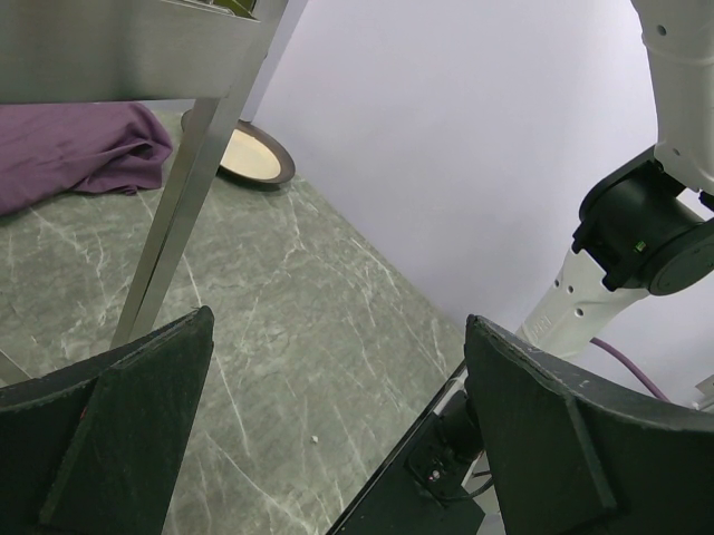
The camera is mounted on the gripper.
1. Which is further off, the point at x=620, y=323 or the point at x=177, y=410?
point at x=620, y=323
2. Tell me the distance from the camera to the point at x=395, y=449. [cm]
53.8
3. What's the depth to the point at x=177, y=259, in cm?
23.2
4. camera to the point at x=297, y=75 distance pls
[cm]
92.8
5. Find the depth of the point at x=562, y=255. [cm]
73.2
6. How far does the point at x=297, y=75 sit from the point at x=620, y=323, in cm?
78.4
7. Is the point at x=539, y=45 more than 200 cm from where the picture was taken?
nope
